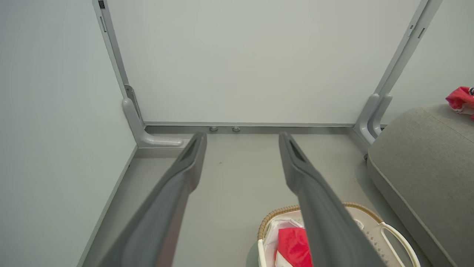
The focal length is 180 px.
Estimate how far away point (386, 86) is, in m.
0.68
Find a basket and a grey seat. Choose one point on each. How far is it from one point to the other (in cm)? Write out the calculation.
Basket: pixel (372, 226), depth ≈ 38.2 cm
Grey seat: pixel (420, 161), depth ≈ 41.2 cm
Offset across the image ≈ 19.6 cm
Depth offset = 41.2 − 38.2 = 3.0 cm
Total distance = √(offset across the image² + depth offset²) = √(19.6² + 3.0²) = 19.8 cm
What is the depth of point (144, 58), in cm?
52.5
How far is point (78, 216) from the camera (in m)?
0.32
